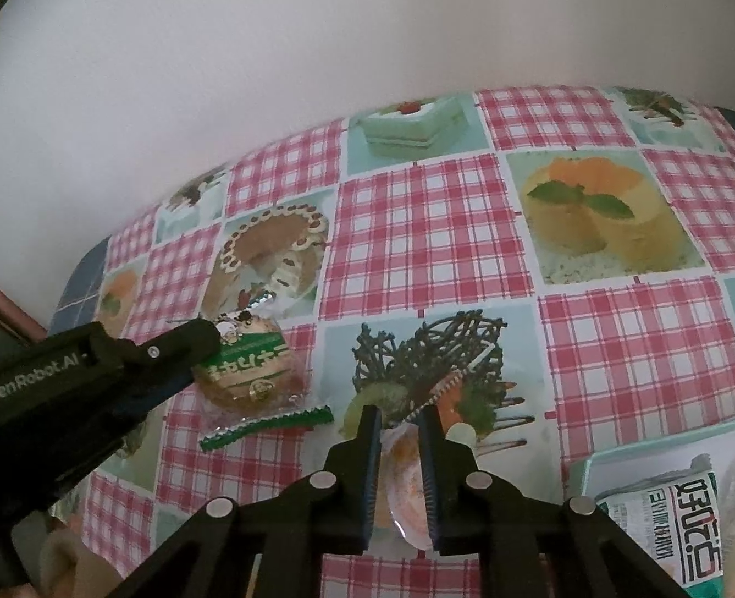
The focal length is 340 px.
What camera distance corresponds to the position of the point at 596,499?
0.269 feet

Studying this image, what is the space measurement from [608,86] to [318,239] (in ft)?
1.05

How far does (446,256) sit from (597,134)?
172 millimetres

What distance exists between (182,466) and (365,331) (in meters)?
0.15

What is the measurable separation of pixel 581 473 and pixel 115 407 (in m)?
0.19

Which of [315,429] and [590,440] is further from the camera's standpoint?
[315,429]

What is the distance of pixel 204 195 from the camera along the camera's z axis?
1.062ft

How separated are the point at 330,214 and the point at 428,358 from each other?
0.14m

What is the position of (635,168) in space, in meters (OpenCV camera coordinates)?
(0.192, -0.102, 0.176)

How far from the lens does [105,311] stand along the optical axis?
0.33m

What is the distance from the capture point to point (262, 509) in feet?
0.20

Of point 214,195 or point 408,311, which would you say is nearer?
point 408,311

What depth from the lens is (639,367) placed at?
0.12m

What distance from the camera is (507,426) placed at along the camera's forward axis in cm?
13.2

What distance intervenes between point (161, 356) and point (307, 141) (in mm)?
245

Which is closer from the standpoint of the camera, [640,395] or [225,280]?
[640,395]

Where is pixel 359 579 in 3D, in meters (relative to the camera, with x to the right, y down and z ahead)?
(-0.007, 0.125, 0.114)

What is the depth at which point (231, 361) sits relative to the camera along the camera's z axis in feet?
0.49

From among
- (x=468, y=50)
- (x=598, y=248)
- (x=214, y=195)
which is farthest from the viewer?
(x=214, y=195)

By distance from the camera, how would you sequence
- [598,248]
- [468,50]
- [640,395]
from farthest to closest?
[468,50] → [598,248] → [640,395]

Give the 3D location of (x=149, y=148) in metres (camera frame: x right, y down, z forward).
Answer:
(-0.301, -0.211, 0.361)

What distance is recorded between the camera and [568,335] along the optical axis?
0.467 feet

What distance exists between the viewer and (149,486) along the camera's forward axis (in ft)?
0.59
